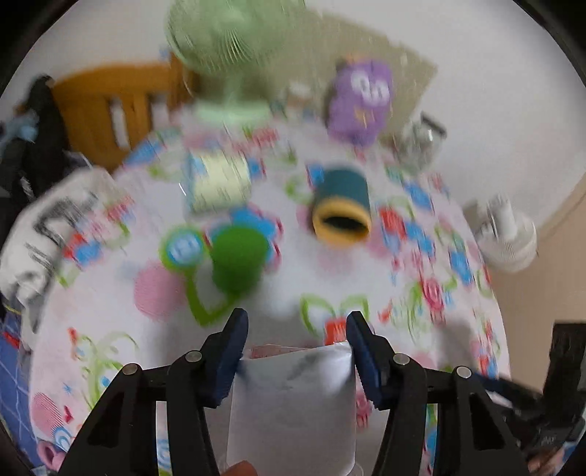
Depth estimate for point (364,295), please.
Close to 9.6 inches.
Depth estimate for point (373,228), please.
Close to 12.2 inches.
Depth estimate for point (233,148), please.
Close to 13.0 inches.
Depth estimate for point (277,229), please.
Close to 10.3 inches.
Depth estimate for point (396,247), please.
Close to 11.9 inches.
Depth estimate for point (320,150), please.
Close to 15.6 inches.
